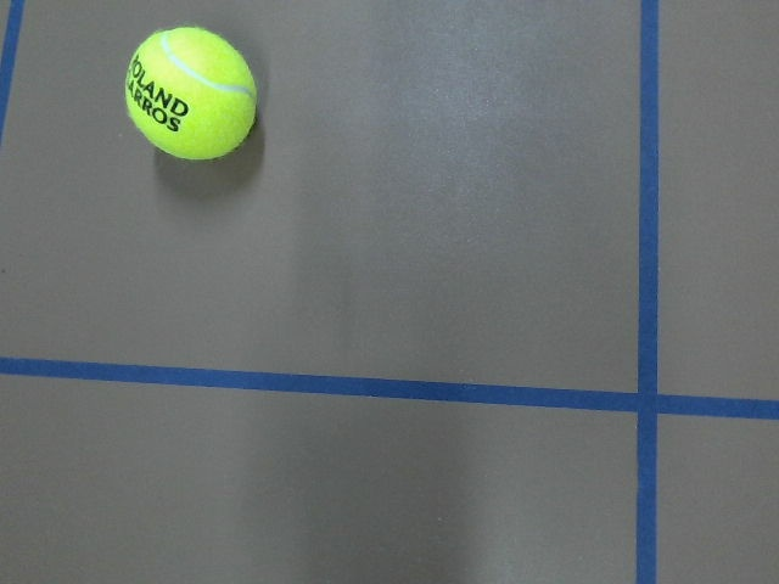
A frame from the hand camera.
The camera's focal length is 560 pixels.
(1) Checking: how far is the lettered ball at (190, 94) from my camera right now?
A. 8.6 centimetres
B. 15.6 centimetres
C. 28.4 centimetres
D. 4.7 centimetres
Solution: C
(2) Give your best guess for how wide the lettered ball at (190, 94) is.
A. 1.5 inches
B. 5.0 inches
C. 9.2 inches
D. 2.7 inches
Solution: D
